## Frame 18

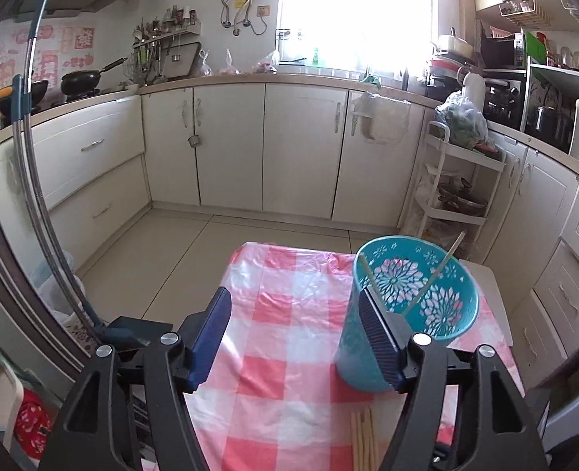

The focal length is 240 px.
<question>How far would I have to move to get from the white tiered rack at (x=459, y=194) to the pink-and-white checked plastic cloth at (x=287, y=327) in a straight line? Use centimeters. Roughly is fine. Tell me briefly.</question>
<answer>Roughly 98 centimetres.</answer>
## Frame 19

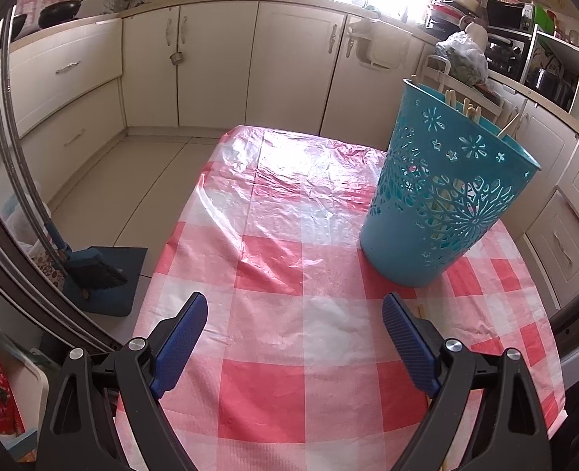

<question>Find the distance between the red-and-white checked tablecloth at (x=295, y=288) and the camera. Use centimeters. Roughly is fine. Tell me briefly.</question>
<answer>Roughly 19 centimetres.</answer>
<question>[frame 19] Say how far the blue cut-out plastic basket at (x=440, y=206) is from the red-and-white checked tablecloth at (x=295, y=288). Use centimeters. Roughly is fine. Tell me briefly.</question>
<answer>Around 13 centimetres.</answer>
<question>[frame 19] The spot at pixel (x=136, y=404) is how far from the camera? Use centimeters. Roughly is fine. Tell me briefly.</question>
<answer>Looks like 4 centimetres.</answer>
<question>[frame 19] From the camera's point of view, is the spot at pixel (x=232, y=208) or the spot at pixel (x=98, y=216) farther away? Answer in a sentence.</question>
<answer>The spot at pixel (x=98, y=216), it's more distant.</answer>
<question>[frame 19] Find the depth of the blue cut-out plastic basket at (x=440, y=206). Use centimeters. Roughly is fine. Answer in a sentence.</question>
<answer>Its depth is about 14 centimetres.</answer>
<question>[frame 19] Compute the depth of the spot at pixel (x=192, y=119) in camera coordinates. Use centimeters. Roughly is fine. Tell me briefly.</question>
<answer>Close to 107 centimetres.</answer>
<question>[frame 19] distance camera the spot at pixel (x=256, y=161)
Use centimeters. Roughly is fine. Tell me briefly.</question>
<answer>Close to 30 centimetres.</answer>
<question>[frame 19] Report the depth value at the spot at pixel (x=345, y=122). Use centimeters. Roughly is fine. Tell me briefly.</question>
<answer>Close to 104 centimetres.</answer>
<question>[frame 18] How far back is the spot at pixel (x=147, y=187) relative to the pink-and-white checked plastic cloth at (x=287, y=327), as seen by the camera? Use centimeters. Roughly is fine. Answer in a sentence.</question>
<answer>My estimate is 96 centimetres.</answer>
